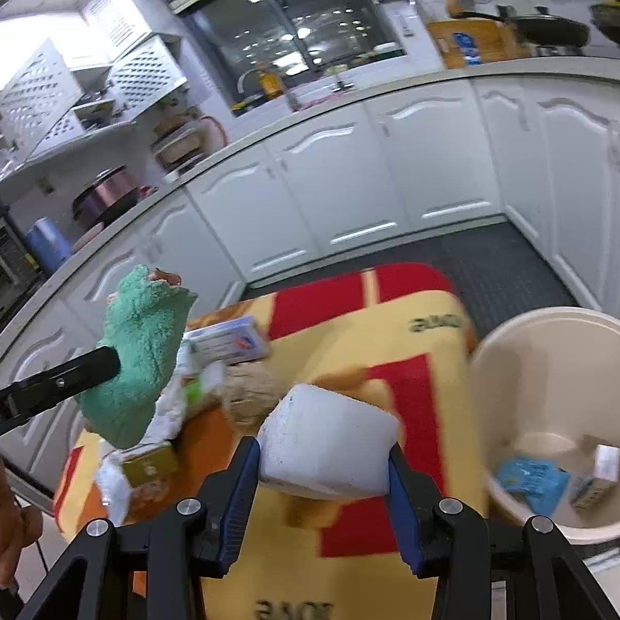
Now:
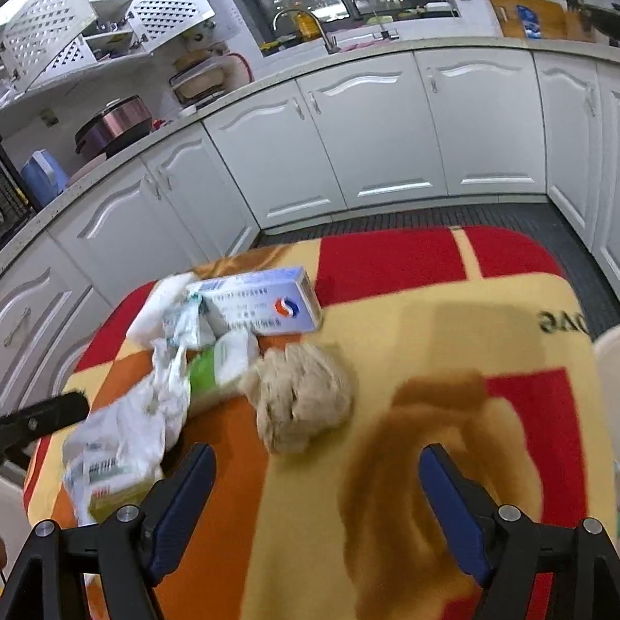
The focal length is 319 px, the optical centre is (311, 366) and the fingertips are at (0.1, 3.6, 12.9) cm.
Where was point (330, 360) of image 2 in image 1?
[271, 371]
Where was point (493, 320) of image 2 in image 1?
[379, 331]
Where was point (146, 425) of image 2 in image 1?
[157, 422]
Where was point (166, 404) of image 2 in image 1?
[170, 411]
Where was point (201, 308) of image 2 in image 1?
[191, 349]
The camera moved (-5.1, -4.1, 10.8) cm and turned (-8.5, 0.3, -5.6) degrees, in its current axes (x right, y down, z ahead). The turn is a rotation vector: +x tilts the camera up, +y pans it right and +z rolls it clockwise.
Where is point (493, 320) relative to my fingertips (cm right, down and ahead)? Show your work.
In image 1: (379, 331)
Lens distortion: too large to triangulate
Estimated depth ≈ 18.3 cm
Right of the camera ≈ 11.9 cm
Down from the camera ≈ -3.0 cm
From the fingertips = (right, down, depth) - fingertips = (11.9, -3.0, 18.3) - (0.1, 3.6, 12.9) = (11.8, -6.6, 5.4) cm
Is that point where the fingertips would close? no
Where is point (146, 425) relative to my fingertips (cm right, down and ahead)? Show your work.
In image 1: (157, 422)
Lens distortion: significant, but it mostly cancels in the depth
Without the rotation = (157, 422) rotated by (8.5, -0.3, 5.6) degrees = (154, 359)
Parallax in y = 359 - 425 = -66 px
Pixels from centre = 359 - 366 = -7 px
Depth = (focal length × move down - pixels from centre × move ahead) / parallax = (319 × (-4.1) - (-7) × 10.8) / (-66) = (-1307.9 - (-75.6)) / (-66) = -1232.3 / (-66) = 18.7 cm
Right of the camera ≈ -10.9 cm
Down from the camera ≈ 3.9 cm
From the fingertips = (right, down, depth) - fingertips = (-10.9, 3.9, 18.7) - (0.1, 3.6, 12.9) = (-11.0, 0.3, 5.8) cm
Is that point where the fingertips would close? no
